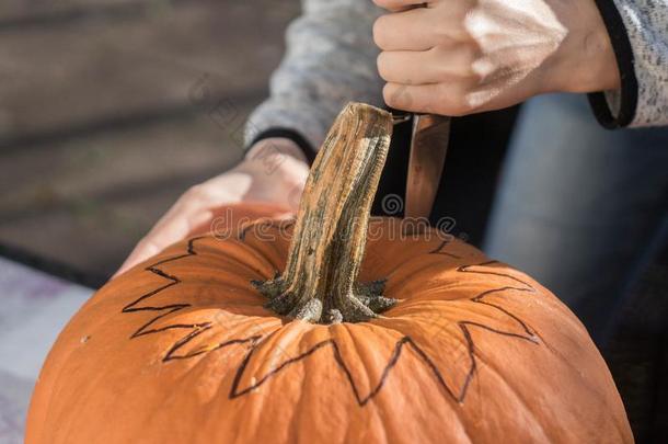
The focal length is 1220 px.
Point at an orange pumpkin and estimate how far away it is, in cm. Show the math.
Position in the image: (320, 338)
Edge pixels: (57, 342), (583, 333)
Span in the image = √((583 − 57)² + (342 − 333)²) = 526 px
Physical span ≈ 25.0 cm
Distance from the camera = focal length × physical span ÷ span in the image = 1220 × 25.0 ÷ 526 = 58.0 cm
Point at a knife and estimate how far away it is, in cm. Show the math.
Position in the image: (425, 161)
Edge pixels: (417, 217), (432, 114)
Span in the image = √((432 − 417)² + (217 − 114)²) = 104 px
Physical span ≈ 5.6 cm
Distance from the camera = focal length × physical span ÷ span in the image = 1220 × 5.6 ÷ 104 = 65.7 cm
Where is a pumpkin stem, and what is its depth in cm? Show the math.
Position in the image: (335, 226)
Edge pixels: (313, 320), (364, 105)
Span in the image = √((364 − 313)² + (320 − 105)²) = 221 px
Physical span ≈ 11.1 cm
Distance from the camera = focal length × physical span ÷ span in the image = 1220 × 11.1 ÷ 221 = 61.3 cm
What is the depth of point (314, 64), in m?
0.953
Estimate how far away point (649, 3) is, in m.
0.674
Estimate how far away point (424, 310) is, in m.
0.599
